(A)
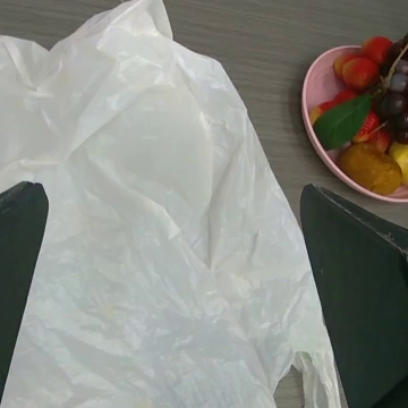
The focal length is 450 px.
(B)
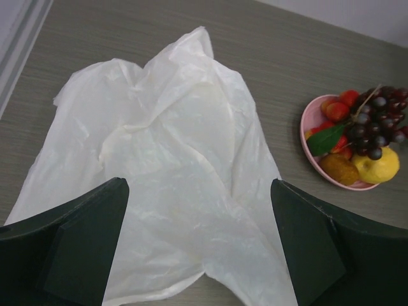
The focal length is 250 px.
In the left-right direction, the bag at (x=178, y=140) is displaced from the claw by 1.1 inches left.
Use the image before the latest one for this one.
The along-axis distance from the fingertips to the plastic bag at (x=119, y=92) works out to 4.8 inches.
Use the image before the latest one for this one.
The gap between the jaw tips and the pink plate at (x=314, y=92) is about 16.0 inches.
